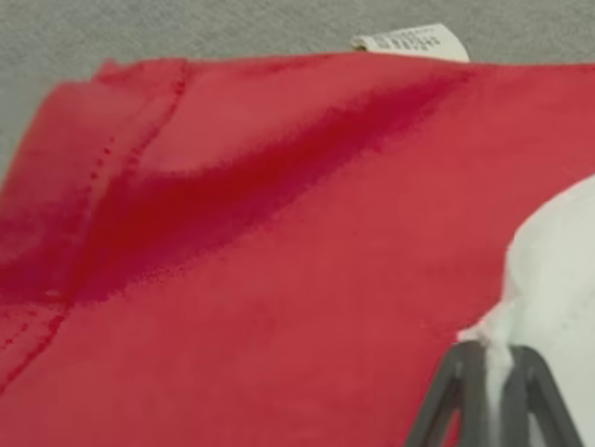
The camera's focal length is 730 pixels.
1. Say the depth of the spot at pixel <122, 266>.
approx. 14.2cm
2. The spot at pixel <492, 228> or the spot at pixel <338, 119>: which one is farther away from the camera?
the spot at pixel <338, 119>
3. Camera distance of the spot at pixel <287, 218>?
approx. 14.5cm
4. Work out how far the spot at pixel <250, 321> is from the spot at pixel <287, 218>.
approx. 2.5cm
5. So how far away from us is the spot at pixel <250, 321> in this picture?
approx. 12.9cm
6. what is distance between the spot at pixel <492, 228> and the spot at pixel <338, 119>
approx. 4.1cm
